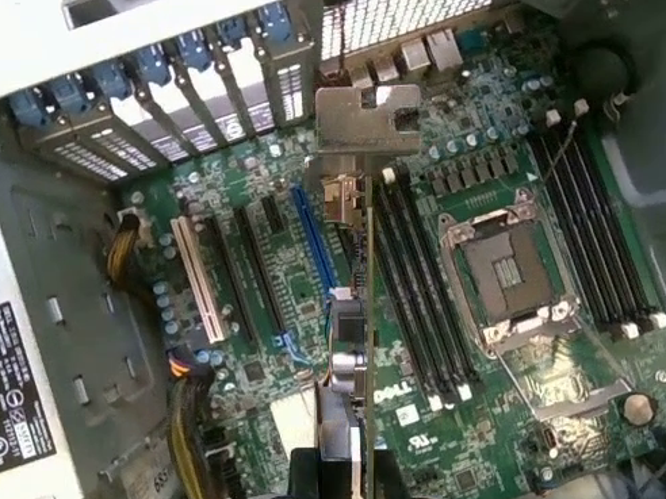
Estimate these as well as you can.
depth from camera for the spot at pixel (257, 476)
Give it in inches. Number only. 13.6
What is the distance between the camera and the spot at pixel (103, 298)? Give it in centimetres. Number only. 29.1
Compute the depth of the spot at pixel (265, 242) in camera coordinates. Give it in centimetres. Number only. 36.0
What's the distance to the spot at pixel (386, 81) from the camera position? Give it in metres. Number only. 0.355
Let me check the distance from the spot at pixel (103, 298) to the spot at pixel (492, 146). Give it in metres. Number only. 0.268
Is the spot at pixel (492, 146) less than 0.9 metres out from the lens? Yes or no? Yes
